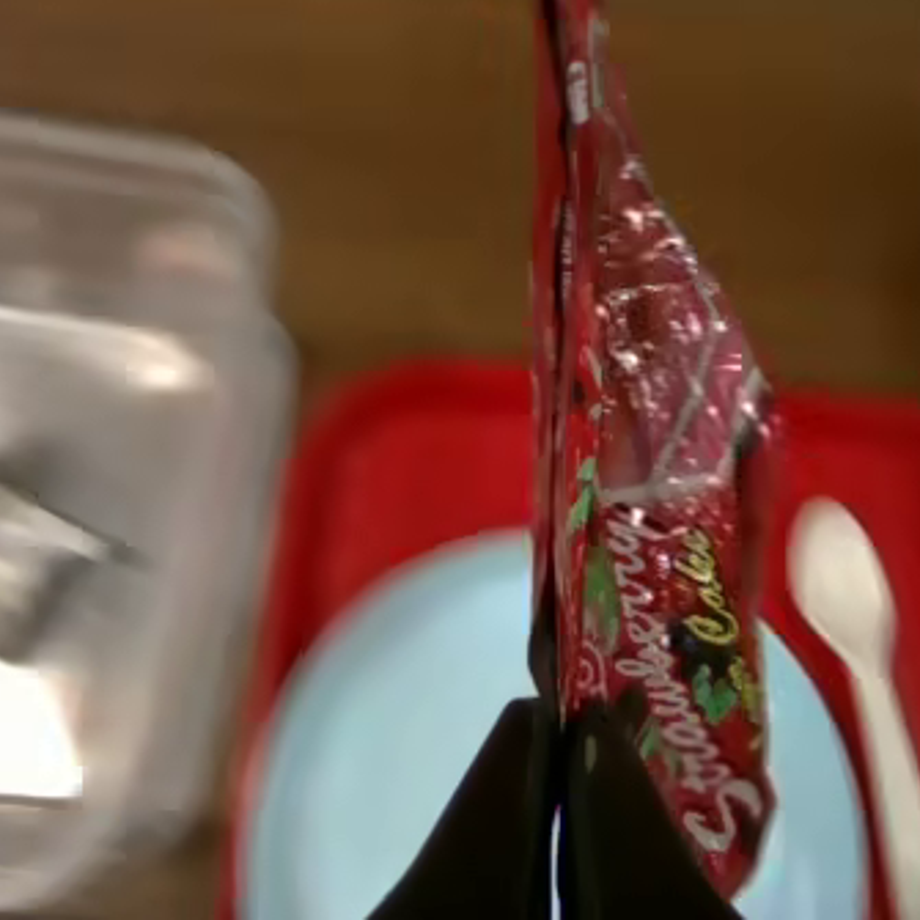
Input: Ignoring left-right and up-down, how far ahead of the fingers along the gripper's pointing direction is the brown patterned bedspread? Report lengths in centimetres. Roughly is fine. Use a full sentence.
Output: This photo doesn't show any brown patterned bedspread.
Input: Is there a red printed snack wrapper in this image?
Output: yes
